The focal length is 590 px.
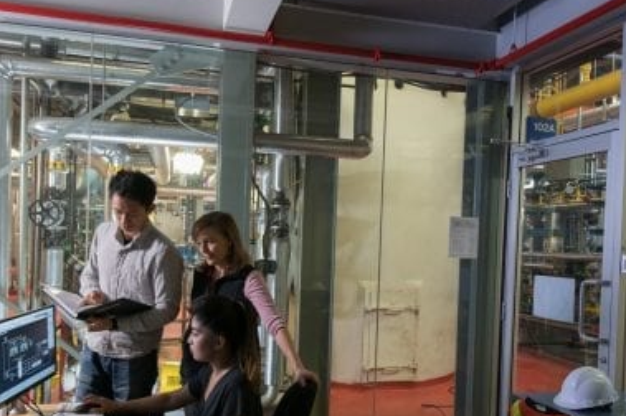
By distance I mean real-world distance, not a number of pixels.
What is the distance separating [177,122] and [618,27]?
2.42 m

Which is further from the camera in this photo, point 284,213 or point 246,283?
point 284,213

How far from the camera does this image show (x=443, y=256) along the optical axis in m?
3.79

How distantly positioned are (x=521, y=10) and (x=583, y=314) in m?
1.73

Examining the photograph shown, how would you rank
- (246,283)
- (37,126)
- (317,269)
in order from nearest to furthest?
(246,283) → (37,126) → (317,269)

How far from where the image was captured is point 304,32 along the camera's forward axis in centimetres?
333

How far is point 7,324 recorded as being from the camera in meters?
1.72

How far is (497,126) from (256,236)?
164 centimetres

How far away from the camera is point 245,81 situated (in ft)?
10.9

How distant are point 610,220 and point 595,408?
3.29 ft

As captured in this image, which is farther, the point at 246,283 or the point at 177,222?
the point at 177,222

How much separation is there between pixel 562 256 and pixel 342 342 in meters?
1.49

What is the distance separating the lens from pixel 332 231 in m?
3.80

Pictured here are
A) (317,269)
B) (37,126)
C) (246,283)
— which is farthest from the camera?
(317,269)

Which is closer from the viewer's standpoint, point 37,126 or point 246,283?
point 246,283

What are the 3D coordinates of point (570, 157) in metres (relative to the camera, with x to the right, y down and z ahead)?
(1.36, -0.26, 3.15)

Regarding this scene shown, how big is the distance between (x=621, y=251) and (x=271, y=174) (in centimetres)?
193

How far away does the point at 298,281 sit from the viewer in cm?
367

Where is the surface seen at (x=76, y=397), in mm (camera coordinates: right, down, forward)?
(-924, 740, 2250)

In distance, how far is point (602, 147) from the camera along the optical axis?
290 centimetres

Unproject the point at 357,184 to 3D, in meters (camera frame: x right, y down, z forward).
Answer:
(0.30, -0.15, 3.94)

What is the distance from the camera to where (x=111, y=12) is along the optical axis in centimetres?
303

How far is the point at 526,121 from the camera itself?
3467mm
